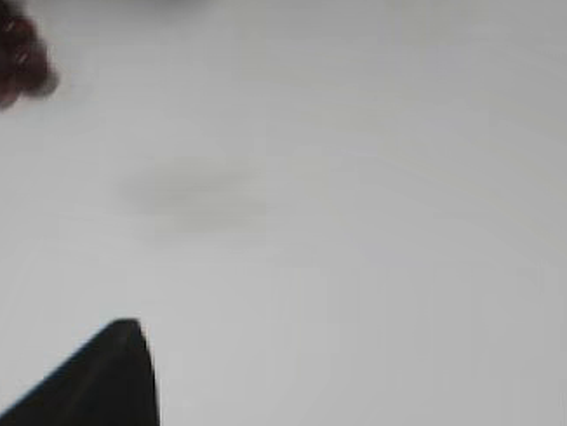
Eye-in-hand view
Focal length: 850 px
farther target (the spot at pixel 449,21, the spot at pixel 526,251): spot at pixel 449,21
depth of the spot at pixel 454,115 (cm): 38.3
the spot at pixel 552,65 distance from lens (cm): 39.2
